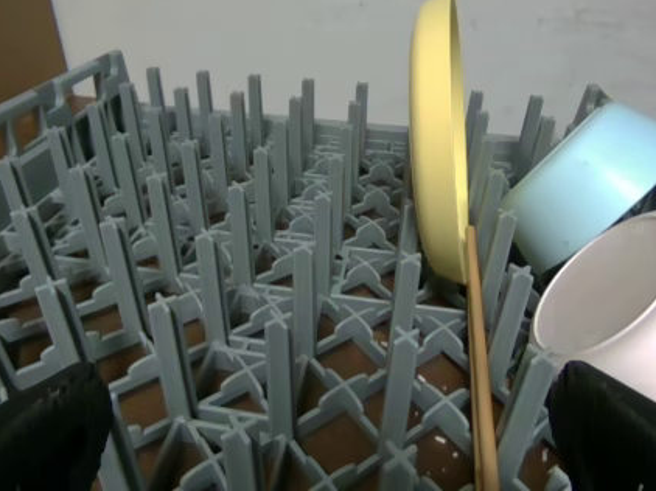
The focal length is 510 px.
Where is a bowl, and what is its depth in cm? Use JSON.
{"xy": [611, 159], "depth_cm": 27.0}
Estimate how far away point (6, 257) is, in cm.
36.5
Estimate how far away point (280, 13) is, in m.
0.58
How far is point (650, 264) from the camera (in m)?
0.21
